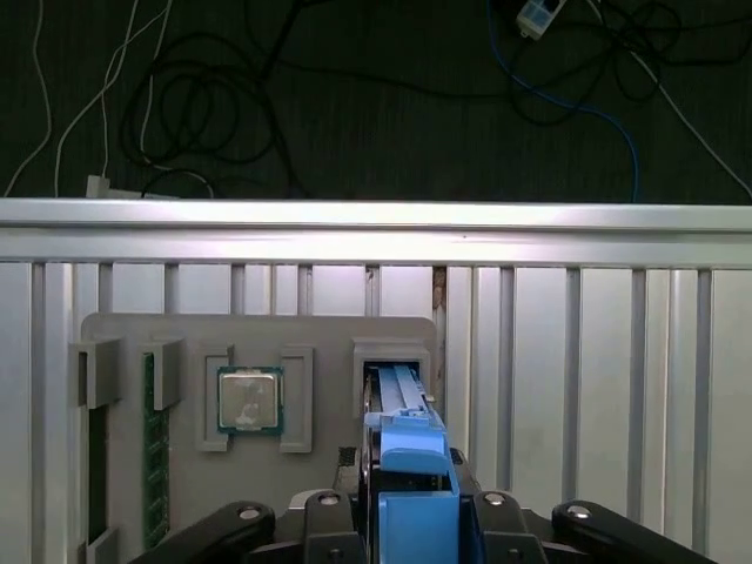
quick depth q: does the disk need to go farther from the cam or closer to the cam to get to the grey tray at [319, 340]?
Farther.
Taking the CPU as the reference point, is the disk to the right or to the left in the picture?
Right.
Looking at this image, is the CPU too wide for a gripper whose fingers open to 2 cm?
Yep.
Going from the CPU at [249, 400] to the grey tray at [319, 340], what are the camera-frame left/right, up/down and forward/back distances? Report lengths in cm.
Right: 3.7 cm, then up: 3.2 cm, then forward: 1.1 cm.
